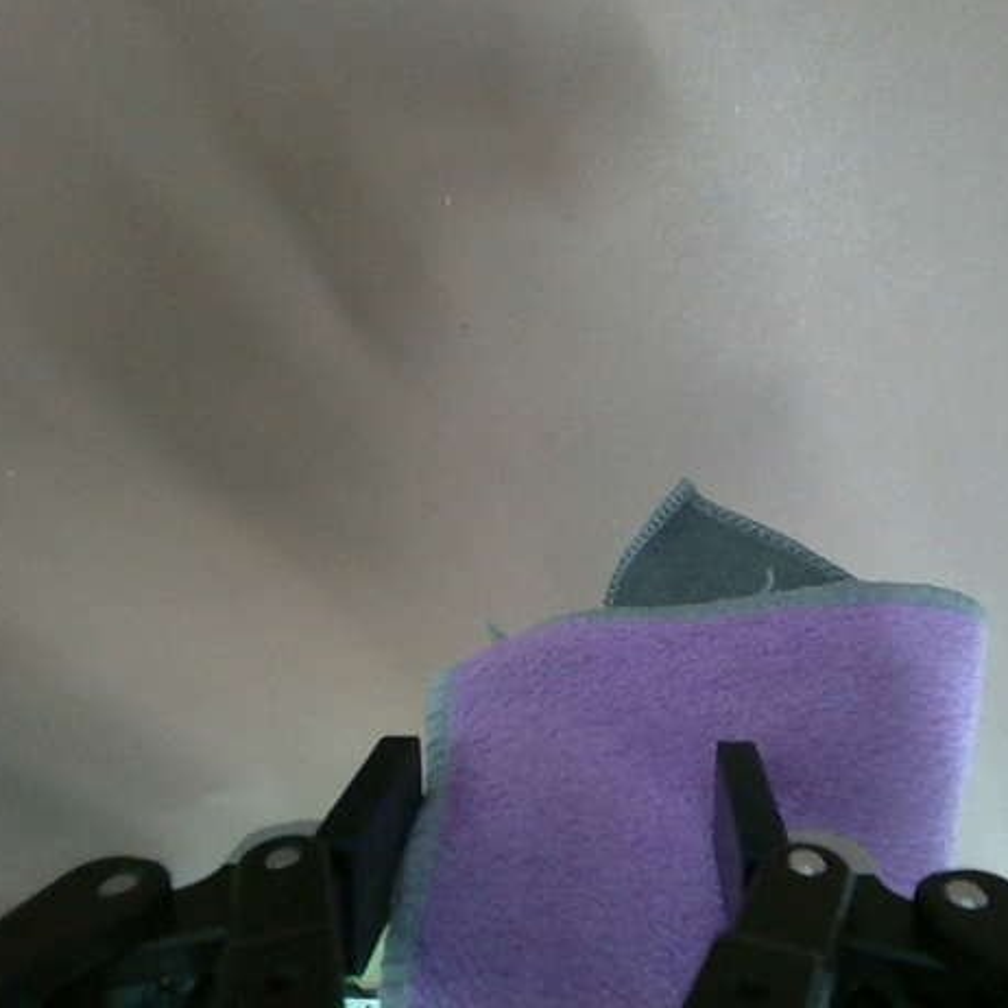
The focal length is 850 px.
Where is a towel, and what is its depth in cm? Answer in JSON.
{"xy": [557, 882], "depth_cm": 16.7}
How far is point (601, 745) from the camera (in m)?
0.19
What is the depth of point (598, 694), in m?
0.19
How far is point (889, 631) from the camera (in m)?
0.20
